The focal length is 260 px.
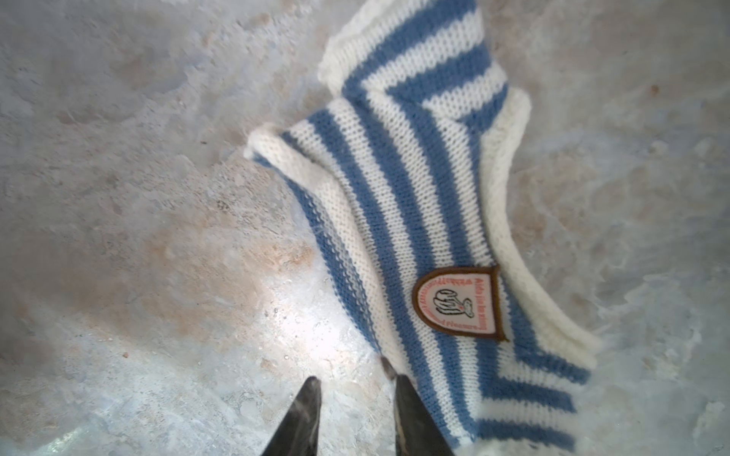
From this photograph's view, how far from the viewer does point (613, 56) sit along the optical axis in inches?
3.99

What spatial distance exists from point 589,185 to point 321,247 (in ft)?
0.40

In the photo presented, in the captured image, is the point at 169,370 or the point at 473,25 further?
the point at 169,370

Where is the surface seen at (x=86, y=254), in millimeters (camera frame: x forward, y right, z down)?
(141, -146, 4)

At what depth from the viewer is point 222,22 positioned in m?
0.11

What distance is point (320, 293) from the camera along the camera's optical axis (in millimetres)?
133

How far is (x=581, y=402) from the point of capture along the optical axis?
0.429ft

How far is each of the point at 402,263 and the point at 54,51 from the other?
0.19m

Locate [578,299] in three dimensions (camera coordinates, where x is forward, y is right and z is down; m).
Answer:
(0.121, 0.107, 0.024)

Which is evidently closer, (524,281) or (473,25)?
(473,25)

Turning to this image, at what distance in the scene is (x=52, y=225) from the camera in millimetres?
140

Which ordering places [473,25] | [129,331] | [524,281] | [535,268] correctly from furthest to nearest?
[129,331]
[535,268]
[524,281]
[473,25]

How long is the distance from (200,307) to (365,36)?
0.14 metres

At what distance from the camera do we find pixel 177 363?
150 mm

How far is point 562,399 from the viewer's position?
10.2cm

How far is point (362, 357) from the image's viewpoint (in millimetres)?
137

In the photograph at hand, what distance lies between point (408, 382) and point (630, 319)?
0.12 meters
